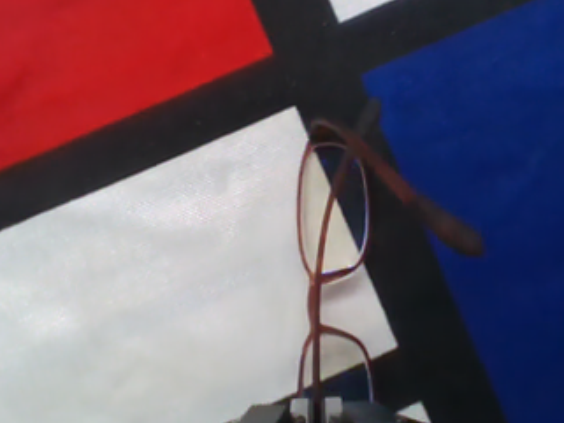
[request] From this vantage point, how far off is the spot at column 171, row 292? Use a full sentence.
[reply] The spot at column 171, row 292 lies at roughly 29.3 centimeters from the camera.
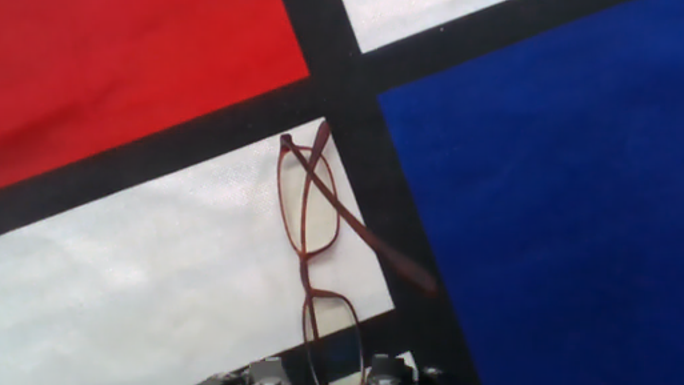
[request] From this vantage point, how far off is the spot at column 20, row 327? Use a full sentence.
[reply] The spot at column 20, row 327 lies at roughly 27.7 centimeters from the camera.
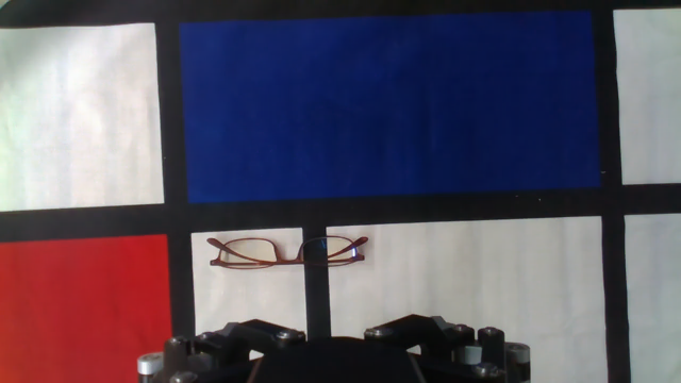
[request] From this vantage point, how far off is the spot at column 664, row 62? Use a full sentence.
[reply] The spot at column 664, row 62 lies at roughly 42.8 centimeters from the camera.
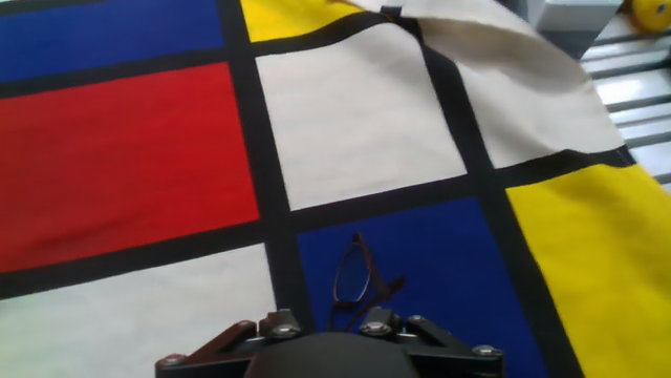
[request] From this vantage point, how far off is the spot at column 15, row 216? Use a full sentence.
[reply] The spot at column 15, row 216 lies at roughly 38.1 centimeters from the camera.
